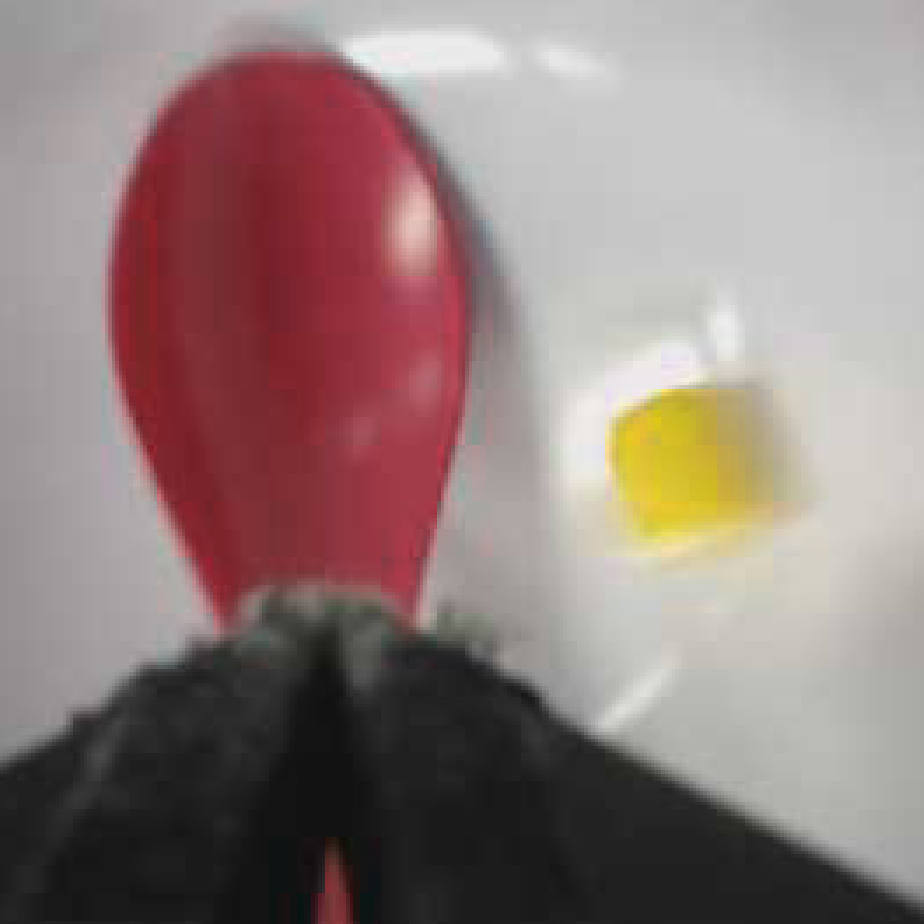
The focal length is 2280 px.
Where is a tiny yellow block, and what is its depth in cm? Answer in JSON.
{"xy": [687, 442], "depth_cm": 24.1}
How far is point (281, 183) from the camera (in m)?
0.245
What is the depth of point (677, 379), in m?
0.241
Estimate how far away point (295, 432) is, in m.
0.248
